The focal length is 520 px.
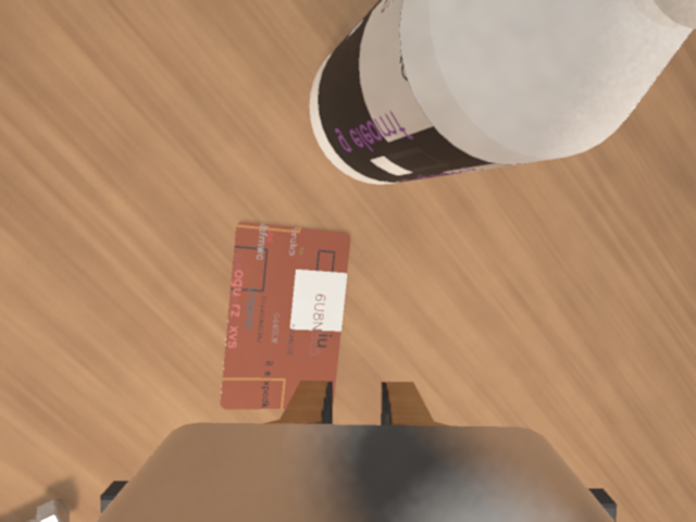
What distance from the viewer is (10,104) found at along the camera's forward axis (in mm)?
201

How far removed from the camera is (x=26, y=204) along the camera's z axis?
20.6cm

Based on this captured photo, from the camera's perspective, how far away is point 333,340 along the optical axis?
0.249 metres

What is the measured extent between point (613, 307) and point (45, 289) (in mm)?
293

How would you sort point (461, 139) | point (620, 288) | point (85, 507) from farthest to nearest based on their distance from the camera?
point (620, 288)
point (85, 507)
point (461, 139)

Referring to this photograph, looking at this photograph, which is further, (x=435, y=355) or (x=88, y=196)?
(x=435, y=355)

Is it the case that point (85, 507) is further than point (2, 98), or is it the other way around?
point (85, 507)

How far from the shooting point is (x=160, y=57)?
0.708 ft

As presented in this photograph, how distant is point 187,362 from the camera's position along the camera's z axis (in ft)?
0.753

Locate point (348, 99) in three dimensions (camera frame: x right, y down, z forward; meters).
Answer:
(0.000, -0.058, 0.185)

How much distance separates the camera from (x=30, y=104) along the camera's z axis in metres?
0.203

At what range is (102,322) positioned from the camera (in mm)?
218

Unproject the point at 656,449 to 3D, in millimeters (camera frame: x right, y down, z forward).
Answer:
(191, 117, 320)

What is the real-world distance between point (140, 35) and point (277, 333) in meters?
0.140

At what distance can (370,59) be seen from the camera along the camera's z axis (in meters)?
0.160

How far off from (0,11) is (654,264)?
0.347 meters

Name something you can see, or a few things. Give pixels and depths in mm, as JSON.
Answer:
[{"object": "bottle", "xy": [487, 82], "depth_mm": 120}, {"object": "card", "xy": [283, 312], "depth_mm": 240}]

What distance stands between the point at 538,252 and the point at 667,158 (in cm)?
10.3
